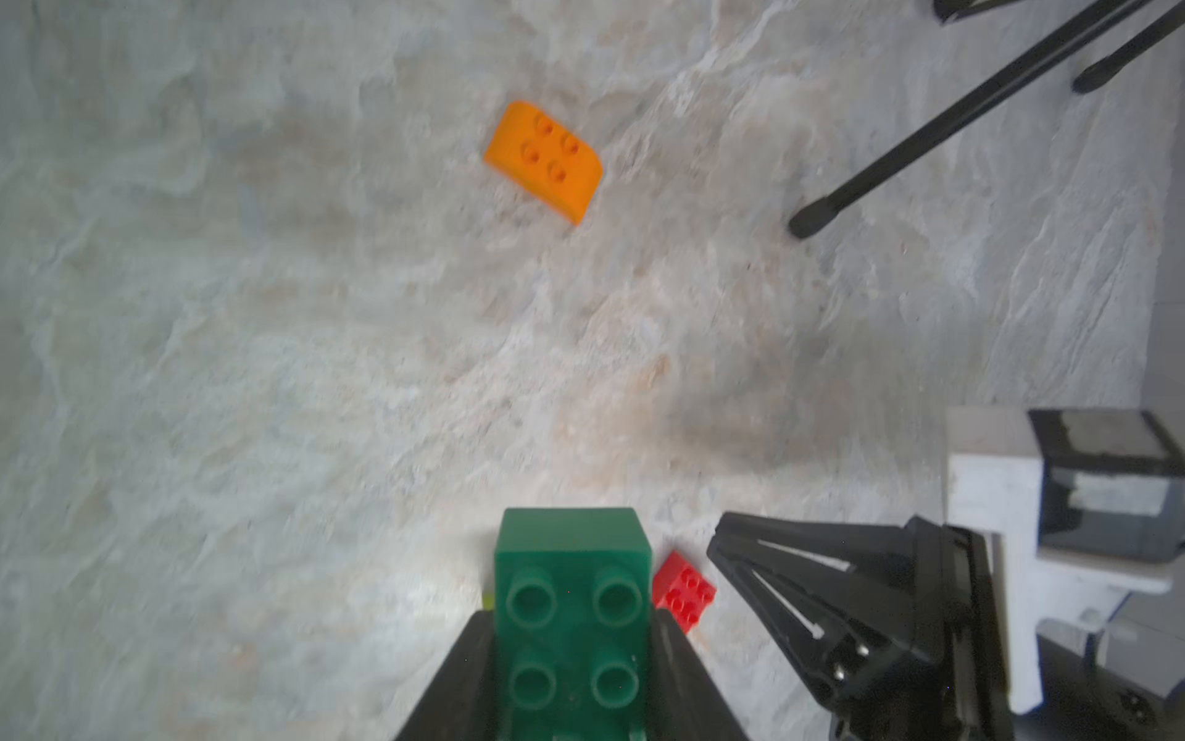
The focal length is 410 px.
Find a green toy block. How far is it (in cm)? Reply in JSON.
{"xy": [569, 557], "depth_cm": 7.8}
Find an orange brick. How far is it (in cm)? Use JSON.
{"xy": [540, 155], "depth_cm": 21.3}
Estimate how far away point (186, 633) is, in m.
0.206
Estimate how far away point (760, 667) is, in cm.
31.1
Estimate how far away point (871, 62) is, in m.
0.285
